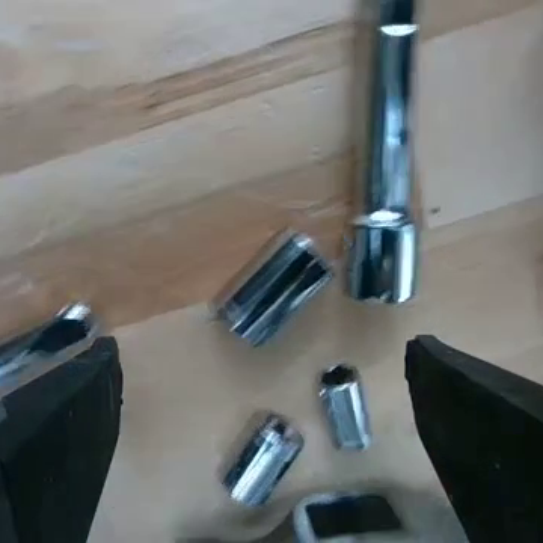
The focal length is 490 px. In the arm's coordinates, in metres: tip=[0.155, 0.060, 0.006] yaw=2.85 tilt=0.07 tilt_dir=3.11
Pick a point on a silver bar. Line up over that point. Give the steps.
Silver bar: at (388, 151)
Spot straight below the gripper: (260, 334)
Gap right in the picture ≈ 0.028 m
Gap up in the picture ≈ 0.043 m
Picture right, in the arm's axes = (cos(yaw), sin(yaw)) = (cos(2.85), sin(2.85)) = (-0.958, 0.287)
Picture up, in the arm's axes = (-sin(yaw), cos(yaw)) = (-0.287, -0.958)
Move = gap right × picture right + gap up × picture up = 0.028 × (-0.958, 0.287) + 0.043 × (-0.287, -0.958) = (-0.039, -0.033) m
Target = tip + move = (0.155, 0.060) + (-0.039, -0.033) = (0.116, 0.027) m
Length of the move = √((-0.039)² + (-0.033)²) = 0.051 m
Already lined up (within 0.02 m)? 0.051 ≥ 0.02, so no
